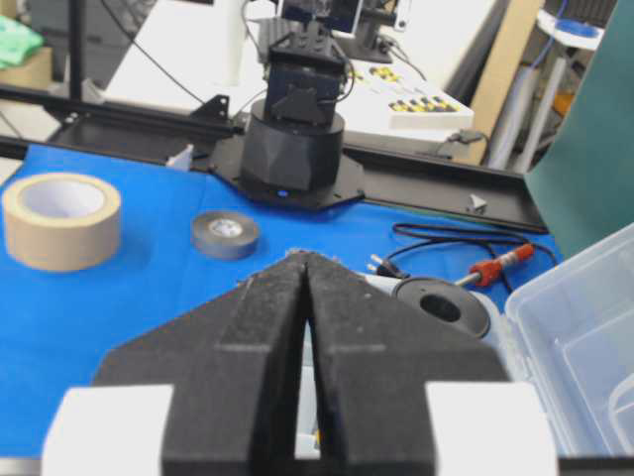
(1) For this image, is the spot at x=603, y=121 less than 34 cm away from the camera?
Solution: Nope.
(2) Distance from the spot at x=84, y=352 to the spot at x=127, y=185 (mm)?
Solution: Approximately 293 mm.
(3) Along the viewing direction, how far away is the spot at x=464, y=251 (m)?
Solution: Approximately 0.717 m.
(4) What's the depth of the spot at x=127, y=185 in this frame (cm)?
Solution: Approximately 75.1 cm.
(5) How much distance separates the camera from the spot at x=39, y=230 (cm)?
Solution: Approximately 56.0 cm.
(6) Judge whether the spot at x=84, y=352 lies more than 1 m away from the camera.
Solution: Nope.
